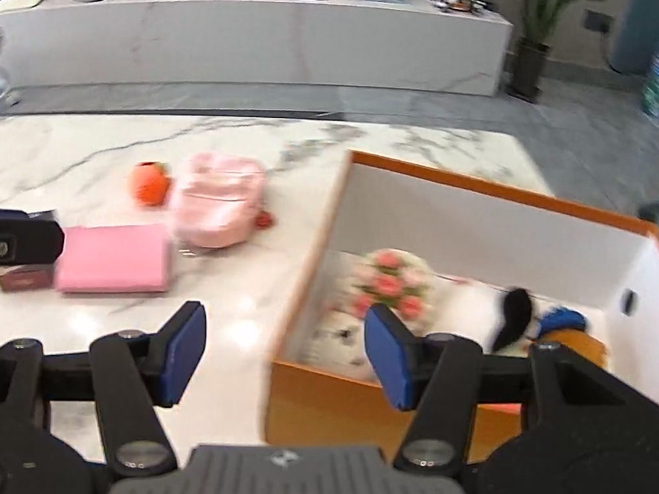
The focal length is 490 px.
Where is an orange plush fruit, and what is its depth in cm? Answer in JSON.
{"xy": [150, 184], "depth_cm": 49.4}
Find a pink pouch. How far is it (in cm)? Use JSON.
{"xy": [220, 205], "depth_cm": 46.1}
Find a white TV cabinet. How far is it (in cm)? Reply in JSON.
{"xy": [230, 44], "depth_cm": 157.5}
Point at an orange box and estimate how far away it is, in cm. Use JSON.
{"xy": [329, 410], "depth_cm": 25.4}
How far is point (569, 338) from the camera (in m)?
0.32
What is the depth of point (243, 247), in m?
0.47
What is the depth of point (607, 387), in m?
0.07
